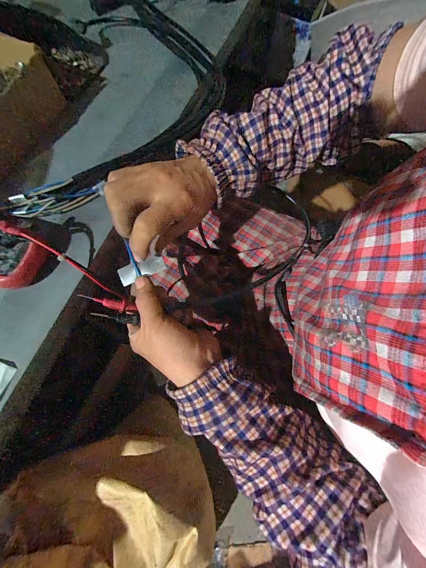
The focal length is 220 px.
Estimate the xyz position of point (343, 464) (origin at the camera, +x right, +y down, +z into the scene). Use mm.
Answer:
(124, 172, 207)

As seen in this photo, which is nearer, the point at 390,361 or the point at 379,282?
the point at 390,361

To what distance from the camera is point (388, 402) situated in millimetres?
137

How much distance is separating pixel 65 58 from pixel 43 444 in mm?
812

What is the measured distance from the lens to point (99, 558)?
1.437 feet

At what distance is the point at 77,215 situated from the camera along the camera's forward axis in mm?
342

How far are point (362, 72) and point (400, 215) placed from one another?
18.0 cm

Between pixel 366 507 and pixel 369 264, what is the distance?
206 mm

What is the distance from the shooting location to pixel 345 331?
17.9 cm

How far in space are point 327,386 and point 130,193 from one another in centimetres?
23.7

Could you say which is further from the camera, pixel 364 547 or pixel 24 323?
pixel 24 323

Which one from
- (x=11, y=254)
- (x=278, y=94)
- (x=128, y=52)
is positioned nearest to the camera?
(x=278, y=94)

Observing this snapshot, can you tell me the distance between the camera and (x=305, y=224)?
42.2cm

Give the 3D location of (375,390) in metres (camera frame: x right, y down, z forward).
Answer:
(0.109, 0.072, 0.147)

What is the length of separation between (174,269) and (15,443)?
478 millimetres

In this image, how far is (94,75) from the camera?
0.47 m

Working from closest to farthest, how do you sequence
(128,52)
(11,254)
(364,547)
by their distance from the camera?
(364,547) < (11,254) < (128,52)

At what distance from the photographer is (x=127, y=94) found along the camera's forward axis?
45.5cm

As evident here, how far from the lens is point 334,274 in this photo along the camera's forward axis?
0.21m

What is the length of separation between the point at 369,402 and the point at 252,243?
29.9cm

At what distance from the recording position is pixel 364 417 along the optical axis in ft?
0.48

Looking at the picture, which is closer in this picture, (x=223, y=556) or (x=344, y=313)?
(x=344, y=313)

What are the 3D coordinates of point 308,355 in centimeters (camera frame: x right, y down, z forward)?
(9.3, 6.9, 21.1)
